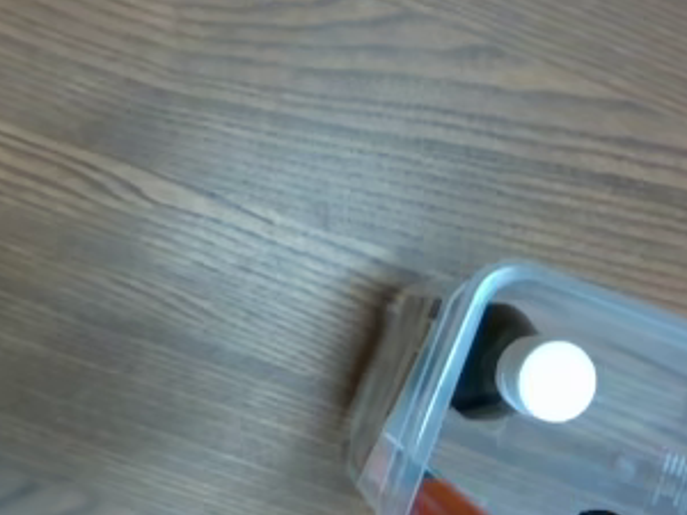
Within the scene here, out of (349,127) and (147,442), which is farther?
(349,127)

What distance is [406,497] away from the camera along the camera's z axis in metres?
0.30

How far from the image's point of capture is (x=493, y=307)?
332mm

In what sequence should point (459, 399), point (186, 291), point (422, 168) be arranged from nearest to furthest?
point (459, 399) → point (186, 291) → point (422, 168)

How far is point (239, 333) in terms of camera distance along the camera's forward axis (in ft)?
1.21

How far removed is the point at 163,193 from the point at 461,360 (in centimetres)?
16.2

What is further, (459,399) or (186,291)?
(186,291)

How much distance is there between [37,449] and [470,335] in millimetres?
211

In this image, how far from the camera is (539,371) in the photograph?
284 millimetres

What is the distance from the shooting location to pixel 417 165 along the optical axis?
395 millimetres

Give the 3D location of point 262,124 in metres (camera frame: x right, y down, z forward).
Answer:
(-0.041, -0.066, 0.372)

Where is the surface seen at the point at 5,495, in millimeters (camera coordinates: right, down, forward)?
(-164, 117, 338)

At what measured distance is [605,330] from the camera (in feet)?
1.39

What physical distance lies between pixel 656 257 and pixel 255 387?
22.6 cm

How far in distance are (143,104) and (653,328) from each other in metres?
0.29

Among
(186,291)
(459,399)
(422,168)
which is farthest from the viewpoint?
(422,168)

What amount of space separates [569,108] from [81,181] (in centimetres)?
25.5

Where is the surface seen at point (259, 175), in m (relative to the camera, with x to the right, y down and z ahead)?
(-0.043, -0.041, 0.372)

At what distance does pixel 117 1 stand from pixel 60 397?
196 millimetres

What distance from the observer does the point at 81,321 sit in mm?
348

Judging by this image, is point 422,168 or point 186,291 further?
point 422,168

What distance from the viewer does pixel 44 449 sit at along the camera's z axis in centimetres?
34.3

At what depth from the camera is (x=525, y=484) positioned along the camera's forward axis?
412 mm
